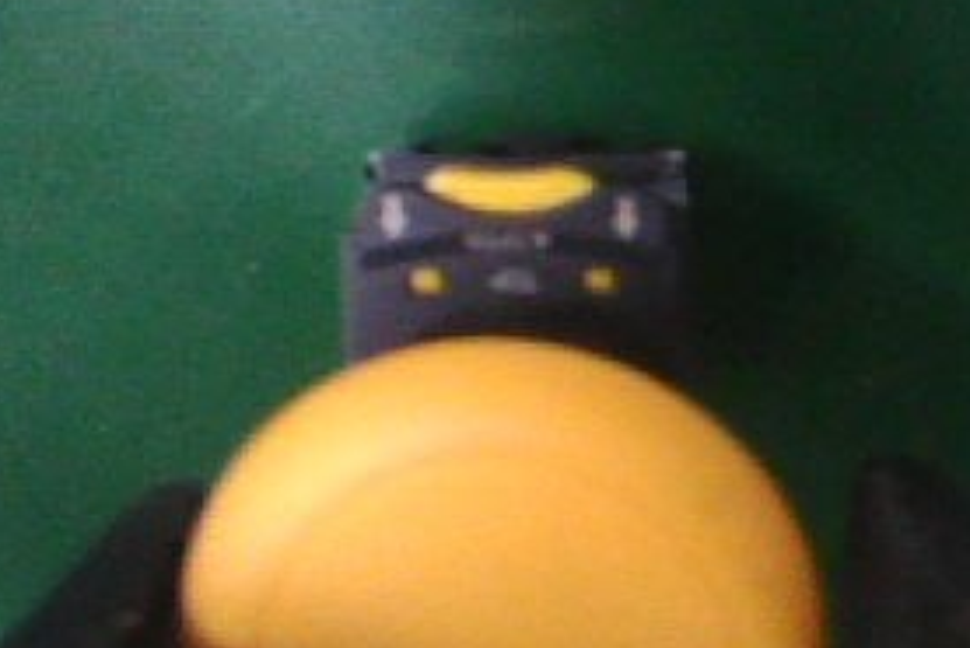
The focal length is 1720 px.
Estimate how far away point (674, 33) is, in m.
0.17
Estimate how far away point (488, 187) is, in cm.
11.8
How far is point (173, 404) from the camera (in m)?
0.18
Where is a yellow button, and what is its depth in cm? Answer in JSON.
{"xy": [477, 187], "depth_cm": 11.8}
